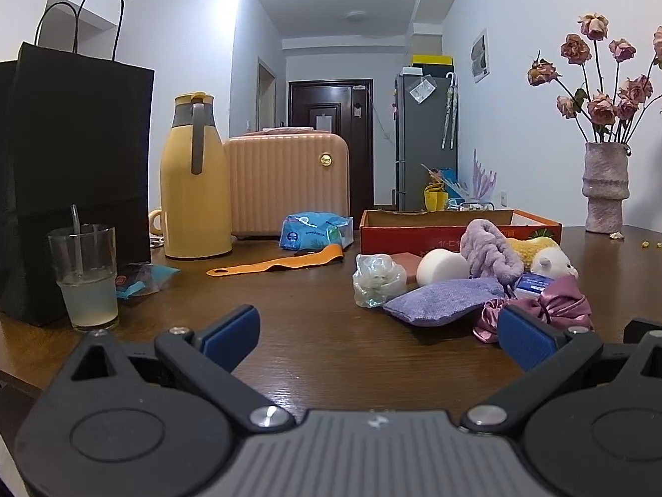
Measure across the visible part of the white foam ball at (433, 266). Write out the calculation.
Actual size ≈ 6.1 cm
Opposite edges: (416, 270), (466, 260)
Size in the image = sqrt((466 - 416)^2 + (270 - 260)^2) = 51 px
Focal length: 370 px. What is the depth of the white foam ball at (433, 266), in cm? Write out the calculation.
Depth = focal length * actual size / size in the image = 370 * 6.1 / 51 = 44.3 cm
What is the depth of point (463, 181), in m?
3.200
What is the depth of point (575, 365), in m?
0.073
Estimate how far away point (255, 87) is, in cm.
353.9
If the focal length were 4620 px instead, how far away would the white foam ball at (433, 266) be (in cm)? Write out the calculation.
Depth = focal length * actual size / size in the image = 4620 * 6.1 / 51 = 552.6 cm
